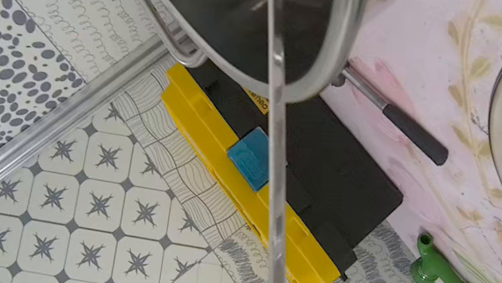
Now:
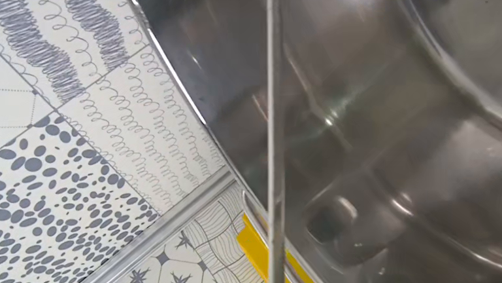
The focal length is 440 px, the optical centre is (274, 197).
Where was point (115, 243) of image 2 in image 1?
[34, 107]
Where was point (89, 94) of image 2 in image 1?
out of view
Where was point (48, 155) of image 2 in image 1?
out of view
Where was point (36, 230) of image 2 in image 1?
out of view
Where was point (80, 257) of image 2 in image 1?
out of view
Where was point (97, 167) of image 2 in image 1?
out of view
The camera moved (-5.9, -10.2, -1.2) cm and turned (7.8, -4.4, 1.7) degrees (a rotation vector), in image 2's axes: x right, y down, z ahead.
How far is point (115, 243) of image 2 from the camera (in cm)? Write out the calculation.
In image 1: (34, 107)
Lens distortion: small, but non-square pixels can throw off triangulation
Estimated depth ≈ 77.6 cm
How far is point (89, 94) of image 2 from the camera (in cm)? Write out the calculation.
In image 1: out of view, so can't triangulate
Estimated depth ≈ 47.5 cm
